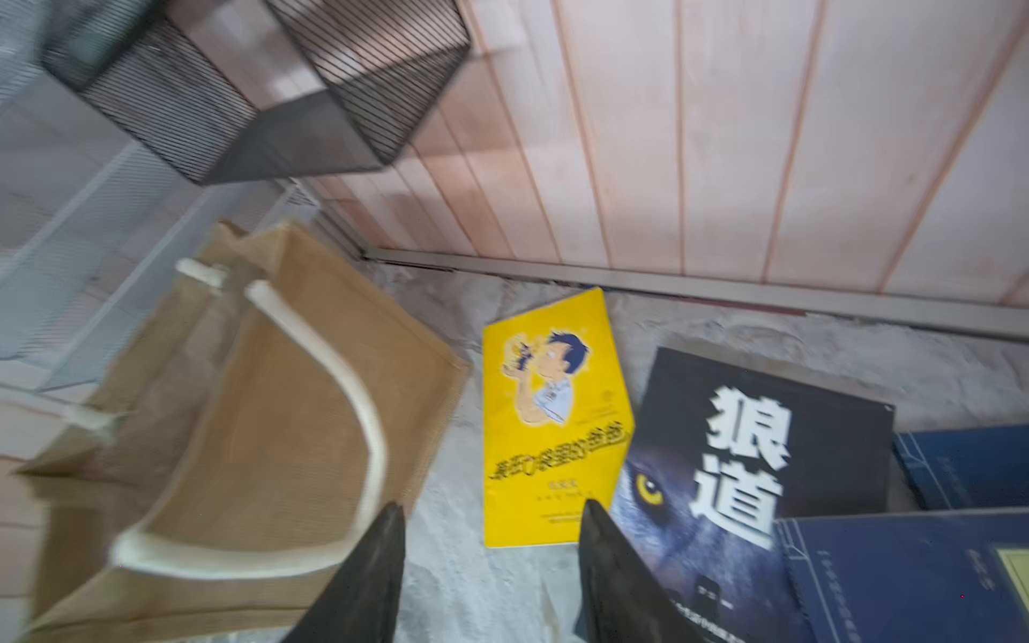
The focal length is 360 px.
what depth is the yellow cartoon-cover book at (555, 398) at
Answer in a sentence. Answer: That's 35.5 centimeters.
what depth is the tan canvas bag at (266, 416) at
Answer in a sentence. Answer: That's 23.4 centimeters.
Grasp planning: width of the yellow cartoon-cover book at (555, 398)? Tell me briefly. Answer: Approximately 14.6 centimeters.
